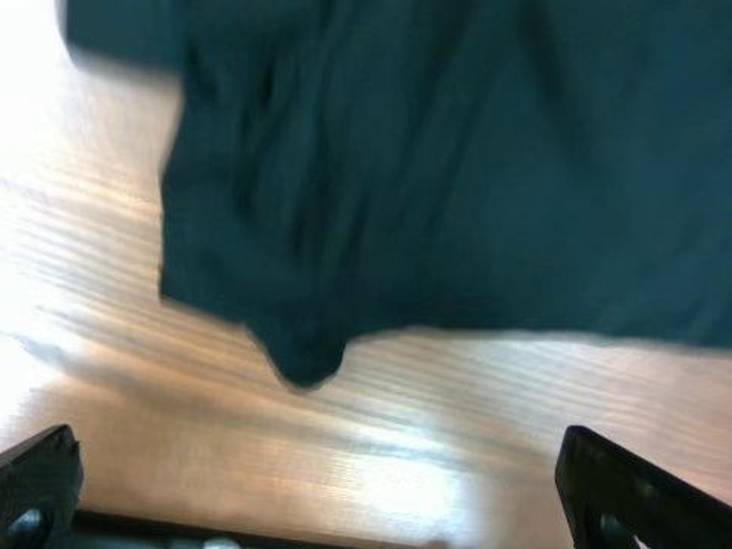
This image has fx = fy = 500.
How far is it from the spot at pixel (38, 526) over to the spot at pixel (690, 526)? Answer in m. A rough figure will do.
Close to 0.10 m.
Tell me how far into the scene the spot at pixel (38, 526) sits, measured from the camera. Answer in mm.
It's roughly 78 mm from the lens.
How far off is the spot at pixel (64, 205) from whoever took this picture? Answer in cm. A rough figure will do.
Depth: 26 cm.
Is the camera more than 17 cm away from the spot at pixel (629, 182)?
Yes
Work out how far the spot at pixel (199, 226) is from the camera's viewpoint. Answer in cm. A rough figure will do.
I'd estimate 28 cm.
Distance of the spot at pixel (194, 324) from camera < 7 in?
No
